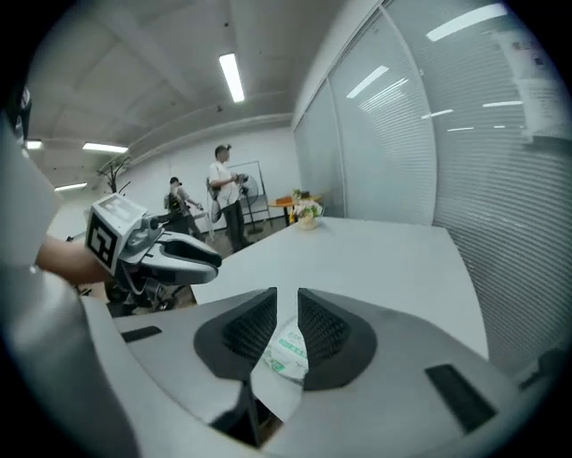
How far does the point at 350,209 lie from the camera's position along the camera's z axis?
168.0 centimetres

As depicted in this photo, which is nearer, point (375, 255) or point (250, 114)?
point (375, 255)

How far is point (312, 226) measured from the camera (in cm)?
90.8

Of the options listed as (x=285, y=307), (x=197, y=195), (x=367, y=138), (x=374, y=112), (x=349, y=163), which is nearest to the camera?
(x=285, y=307)

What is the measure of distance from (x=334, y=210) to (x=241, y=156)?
3173mm

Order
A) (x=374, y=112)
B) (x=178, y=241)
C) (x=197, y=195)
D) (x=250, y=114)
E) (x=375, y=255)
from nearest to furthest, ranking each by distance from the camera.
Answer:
(x=178, y=241) < (x=375, y=255) < (x=374, y=112) < (x=250, y=114) < (x=197, y=195)

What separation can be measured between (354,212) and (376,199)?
449 millimetres

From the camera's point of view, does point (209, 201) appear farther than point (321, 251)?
Yes

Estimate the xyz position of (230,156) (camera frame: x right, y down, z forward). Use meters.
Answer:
(-1.720, -2.057, 3.627)

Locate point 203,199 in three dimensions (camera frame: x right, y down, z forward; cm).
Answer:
(-268.8, -78.8, 387.6)

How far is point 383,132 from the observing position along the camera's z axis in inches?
33.01

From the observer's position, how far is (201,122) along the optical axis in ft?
9.658

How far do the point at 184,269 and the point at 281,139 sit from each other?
4.352 m

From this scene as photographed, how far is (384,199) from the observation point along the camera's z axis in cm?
105.6

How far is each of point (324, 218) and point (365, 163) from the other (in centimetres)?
76.2

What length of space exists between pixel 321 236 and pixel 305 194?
190.0 cm

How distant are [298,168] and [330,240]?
12.071ft

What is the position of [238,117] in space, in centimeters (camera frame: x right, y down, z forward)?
(-138.2, -300.1, 308.3)

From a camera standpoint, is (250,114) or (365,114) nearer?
(365,114)

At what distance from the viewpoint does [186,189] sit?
372.6 cm

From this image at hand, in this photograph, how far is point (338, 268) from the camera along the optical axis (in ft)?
1.580

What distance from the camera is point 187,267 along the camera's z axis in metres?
0.150

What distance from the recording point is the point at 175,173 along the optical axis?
3552mm
